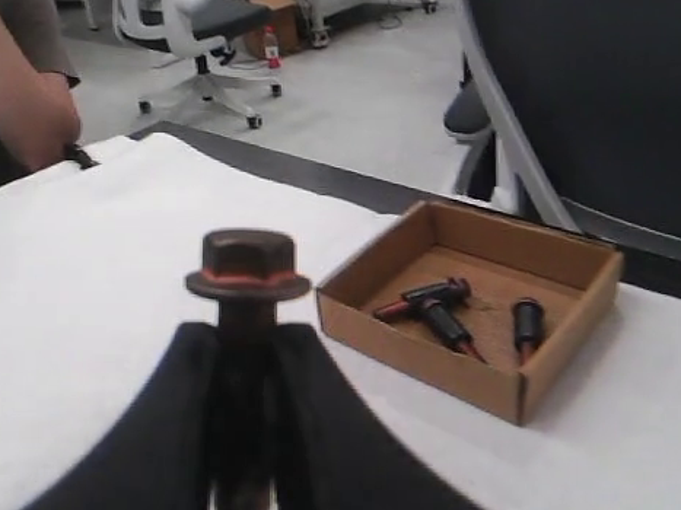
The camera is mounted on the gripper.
Estimate the camera's range to the sleeve at [28, 5]. Tell me briefly.
Answer:
Roughly 92.4 centimeters.
What does the box at [511, 260] measure across? Tell me briefly.
Answer:
Close to 15.8 centimeters.
Find the depth of the box at [511, 260]. Tell me briefly.
Answer:
Roughly 56.7 centimeters.
